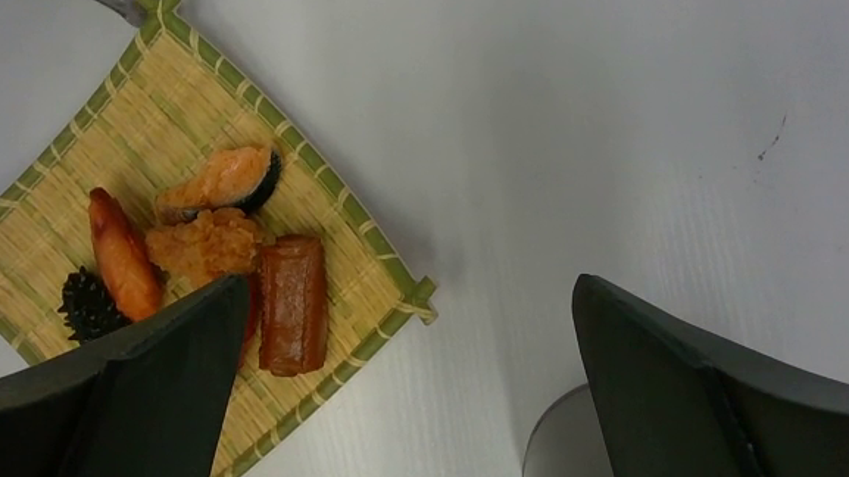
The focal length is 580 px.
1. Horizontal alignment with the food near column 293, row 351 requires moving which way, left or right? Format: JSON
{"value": "left"}
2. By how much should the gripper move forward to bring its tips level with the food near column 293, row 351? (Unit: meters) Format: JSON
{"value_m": 0.05}
